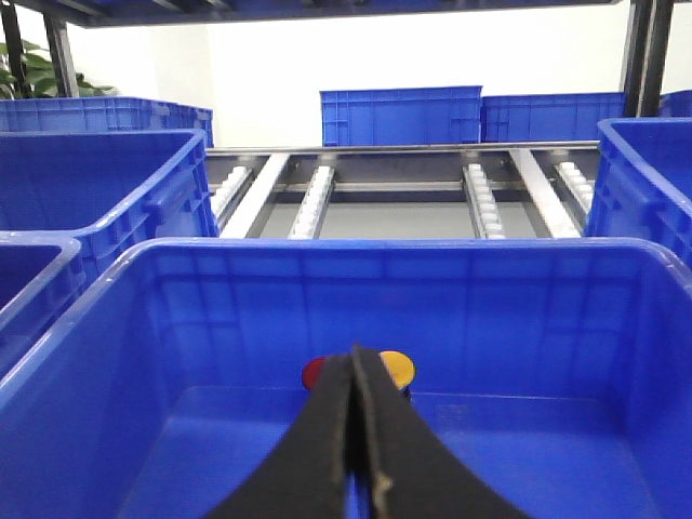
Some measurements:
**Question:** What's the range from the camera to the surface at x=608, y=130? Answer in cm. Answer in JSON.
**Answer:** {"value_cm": 67.4}

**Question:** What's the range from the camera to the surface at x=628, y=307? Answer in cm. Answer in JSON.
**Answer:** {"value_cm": 43.2}

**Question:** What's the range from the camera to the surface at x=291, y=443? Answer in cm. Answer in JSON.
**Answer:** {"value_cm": 7.9}

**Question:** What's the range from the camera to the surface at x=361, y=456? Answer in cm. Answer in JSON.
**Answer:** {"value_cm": 9.2}

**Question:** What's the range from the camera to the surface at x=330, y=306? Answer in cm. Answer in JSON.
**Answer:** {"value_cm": 46.4}

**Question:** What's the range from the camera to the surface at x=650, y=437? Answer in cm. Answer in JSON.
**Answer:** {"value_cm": 40.8}

